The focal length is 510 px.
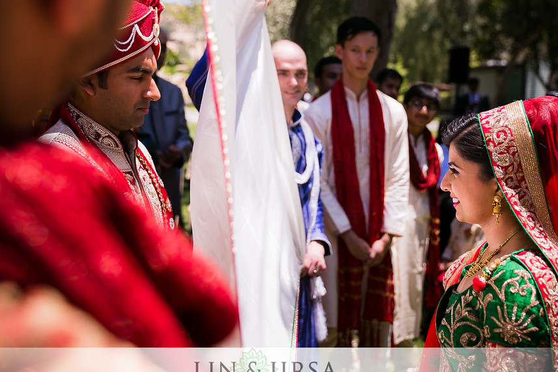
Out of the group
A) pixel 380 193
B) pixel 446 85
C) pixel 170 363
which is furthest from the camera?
pixel 446 85

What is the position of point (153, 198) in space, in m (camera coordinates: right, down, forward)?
(-0.45, 0.04, 1.84)

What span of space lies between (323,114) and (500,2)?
2335 centimetres

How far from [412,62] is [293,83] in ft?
72.3

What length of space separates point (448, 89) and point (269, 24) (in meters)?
9.70

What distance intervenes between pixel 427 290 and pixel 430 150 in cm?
111

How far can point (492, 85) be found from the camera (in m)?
35.4

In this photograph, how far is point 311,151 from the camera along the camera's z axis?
2.92 meters

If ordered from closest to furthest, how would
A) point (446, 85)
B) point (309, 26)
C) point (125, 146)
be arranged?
point (125, 146)
point (309, 26)
point (446, 85)

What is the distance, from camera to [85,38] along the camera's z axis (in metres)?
0.52

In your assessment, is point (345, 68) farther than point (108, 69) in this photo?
Yes

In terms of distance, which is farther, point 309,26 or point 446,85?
point 446,85

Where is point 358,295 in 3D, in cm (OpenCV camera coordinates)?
(52, 72, 340)

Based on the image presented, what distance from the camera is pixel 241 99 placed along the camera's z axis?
146 centimetres

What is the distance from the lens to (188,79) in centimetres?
189

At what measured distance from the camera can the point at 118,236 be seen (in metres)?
0.58

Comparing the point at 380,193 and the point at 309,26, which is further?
the point at 309,26

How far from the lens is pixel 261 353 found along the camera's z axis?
1378 millimetres

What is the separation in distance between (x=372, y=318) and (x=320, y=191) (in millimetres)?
975

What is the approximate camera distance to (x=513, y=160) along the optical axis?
1644 millimetres

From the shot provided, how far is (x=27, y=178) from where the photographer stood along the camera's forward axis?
0.52m

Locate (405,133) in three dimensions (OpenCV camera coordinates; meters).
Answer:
(0.90, -0.37, 3.66)

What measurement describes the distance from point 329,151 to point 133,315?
2.96 m
